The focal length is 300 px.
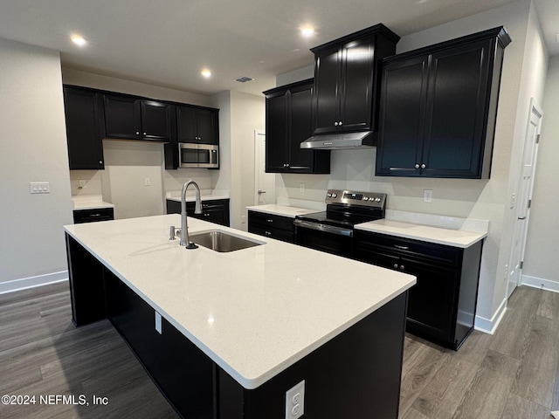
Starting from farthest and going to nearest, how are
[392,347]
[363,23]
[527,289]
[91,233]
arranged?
1. [527,289]
2. [363,23]
3. [91,233]
4. [392,347]

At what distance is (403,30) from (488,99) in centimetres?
113

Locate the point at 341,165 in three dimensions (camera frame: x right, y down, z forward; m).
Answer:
(0.76, -0.54, 3.64)

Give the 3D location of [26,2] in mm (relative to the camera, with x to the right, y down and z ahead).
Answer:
(-2063, -1693, 2439)

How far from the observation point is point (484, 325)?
2.64 metres

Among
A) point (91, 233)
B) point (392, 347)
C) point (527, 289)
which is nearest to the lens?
point (392, 347)

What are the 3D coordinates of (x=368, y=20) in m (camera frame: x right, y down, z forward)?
(0.79, -1.68, 2.66)

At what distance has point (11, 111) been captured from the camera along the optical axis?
3268 millimetres

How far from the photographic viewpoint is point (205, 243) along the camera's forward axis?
7.88 ft

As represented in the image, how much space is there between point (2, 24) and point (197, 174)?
3193 mm

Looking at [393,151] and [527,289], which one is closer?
[393,151]

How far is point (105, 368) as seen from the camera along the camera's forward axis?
2121mm

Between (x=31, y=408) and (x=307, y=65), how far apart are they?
4.12 metres

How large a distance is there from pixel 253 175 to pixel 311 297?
15.3 feet

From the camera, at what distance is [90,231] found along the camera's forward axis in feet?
7.45

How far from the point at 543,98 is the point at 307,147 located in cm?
267

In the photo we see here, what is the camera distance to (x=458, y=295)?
228cm

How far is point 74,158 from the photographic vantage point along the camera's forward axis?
154 inches

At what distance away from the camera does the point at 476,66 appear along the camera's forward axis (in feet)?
7.47

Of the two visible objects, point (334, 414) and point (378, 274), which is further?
point (378, 274)

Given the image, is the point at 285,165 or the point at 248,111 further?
the point at 248,111

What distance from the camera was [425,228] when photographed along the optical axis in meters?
2.74

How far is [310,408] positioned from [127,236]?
1700 mm
